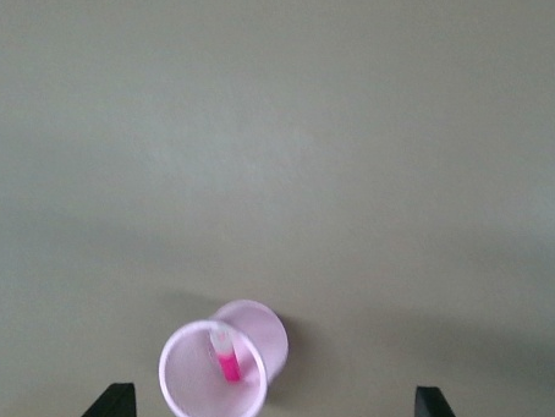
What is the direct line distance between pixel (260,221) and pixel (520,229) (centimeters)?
~23.7 cm
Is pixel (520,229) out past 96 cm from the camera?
No
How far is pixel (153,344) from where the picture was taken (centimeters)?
~48.9 cm
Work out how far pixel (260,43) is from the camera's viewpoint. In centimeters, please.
~45.7 cm
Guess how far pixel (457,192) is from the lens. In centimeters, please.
~41.7 cm
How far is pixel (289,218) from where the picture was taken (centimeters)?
~45.4 cm
